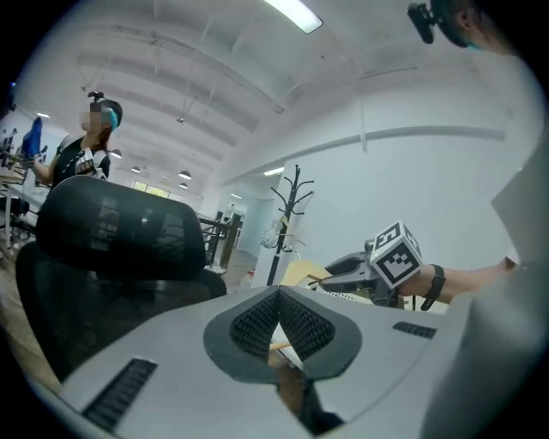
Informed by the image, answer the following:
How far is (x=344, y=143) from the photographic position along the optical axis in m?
1.059

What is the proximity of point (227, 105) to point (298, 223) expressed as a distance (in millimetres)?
3244

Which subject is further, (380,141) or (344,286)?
(380,141)

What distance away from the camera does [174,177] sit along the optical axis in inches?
178.02

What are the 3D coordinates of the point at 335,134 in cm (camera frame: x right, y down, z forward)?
(58.7, -87.0, 108.8)

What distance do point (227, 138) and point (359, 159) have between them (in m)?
4.013

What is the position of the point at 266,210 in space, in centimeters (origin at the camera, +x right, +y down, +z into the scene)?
(-37.7, -37.3, 456.3)

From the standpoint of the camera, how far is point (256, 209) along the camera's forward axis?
502.9 cm

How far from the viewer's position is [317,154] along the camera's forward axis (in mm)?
1276

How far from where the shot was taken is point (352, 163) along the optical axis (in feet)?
3.174

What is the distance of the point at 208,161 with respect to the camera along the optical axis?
463.2cm

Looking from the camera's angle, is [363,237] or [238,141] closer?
[363,237]

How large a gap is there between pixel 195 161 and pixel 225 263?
14.961ft

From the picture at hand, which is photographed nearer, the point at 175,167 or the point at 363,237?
the point at 363,237

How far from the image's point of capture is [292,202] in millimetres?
1068

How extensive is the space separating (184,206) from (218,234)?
2.394m

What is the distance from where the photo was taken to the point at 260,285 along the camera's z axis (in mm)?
1418
